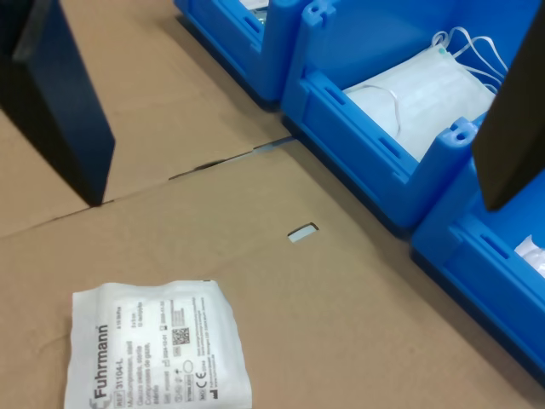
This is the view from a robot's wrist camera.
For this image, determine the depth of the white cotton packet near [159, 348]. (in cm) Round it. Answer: ~26 cm
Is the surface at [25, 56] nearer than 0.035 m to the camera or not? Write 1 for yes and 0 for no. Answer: 0
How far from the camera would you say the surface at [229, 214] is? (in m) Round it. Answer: ~0.37 m
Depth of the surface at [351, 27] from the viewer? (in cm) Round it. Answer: ~41 cm
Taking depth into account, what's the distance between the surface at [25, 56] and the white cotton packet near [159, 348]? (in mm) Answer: ~201 mm
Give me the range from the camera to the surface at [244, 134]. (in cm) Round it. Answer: ~43 cm
